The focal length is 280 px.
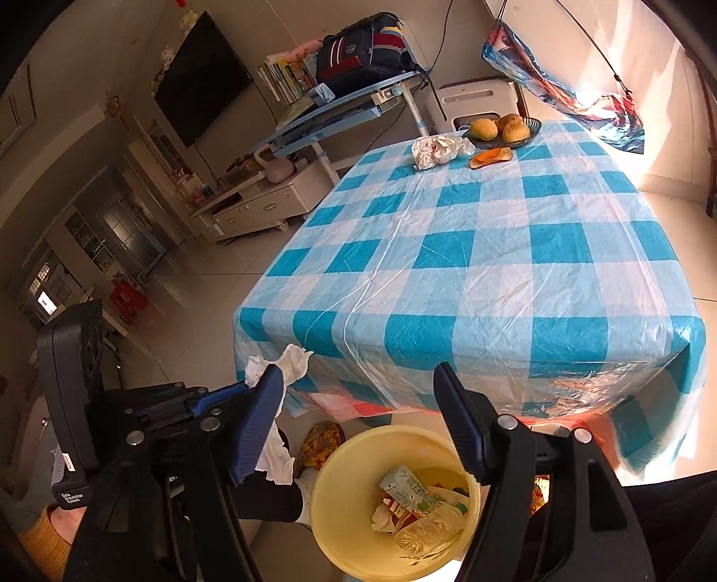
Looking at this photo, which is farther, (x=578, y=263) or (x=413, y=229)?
(x=413, y=229)

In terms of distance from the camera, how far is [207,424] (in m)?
0.072

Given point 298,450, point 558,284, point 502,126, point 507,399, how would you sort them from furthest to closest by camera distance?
point 298,450 > point 502,126 > point 507,399 > point 558,284

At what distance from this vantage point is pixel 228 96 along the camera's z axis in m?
1.342

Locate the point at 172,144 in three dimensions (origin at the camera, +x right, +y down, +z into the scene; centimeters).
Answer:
(-200.7, -168.1, 210.7)

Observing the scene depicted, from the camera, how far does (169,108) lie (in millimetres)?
1561

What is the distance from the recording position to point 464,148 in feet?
1.170

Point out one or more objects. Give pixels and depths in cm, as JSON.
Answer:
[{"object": "orange peel", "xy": [490, 158], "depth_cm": 32.5}, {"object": "blue desk", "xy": [340, 107], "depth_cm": 79.7}, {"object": "TV cabinet", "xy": [255, 206], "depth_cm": 164.6}, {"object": "checked table", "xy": [493, 250], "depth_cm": 22.0}]

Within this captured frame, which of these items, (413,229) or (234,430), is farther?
(413,229)

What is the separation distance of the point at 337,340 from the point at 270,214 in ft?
5.270

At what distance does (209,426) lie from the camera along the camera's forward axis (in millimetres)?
71

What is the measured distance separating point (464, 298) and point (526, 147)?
1.066ft

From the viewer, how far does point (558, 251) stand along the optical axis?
18.2 centimetres

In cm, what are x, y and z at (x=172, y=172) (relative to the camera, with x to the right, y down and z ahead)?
(-215.8, -148.6, 240.0)

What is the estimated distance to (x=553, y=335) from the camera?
5.60 inches

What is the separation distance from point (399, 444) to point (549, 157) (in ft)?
1.533

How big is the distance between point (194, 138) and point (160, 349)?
5.892 ft

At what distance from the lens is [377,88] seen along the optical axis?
641 millimetres
